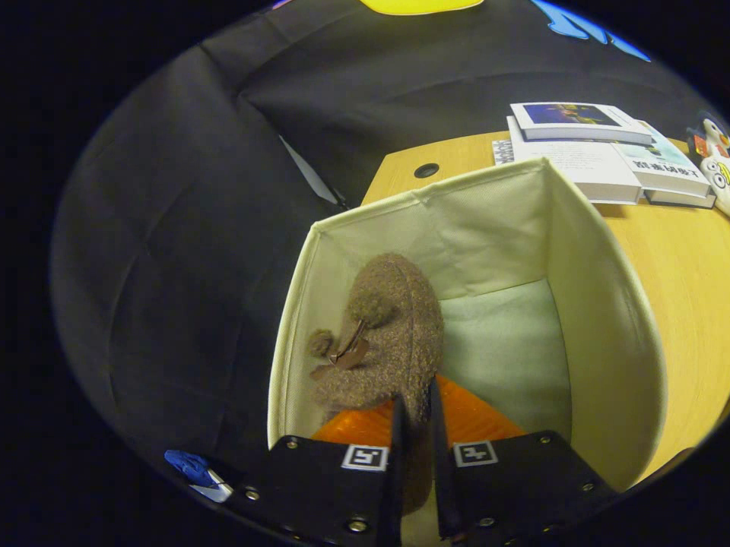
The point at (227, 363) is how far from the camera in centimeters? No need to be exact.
about 55 cm
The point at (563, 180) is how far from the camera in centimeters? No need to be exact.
about 10 cm
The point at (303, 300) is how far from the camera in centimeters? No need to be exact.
about 18 cm
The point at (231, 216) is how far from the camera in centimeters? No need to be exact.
about 60 cm
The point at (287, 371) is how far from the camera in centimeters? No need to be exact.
about 15 cm
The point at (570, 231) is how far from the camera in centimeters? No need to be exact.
about 11 cm
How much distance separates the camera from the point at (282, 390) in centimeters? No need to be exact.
about 14 cm
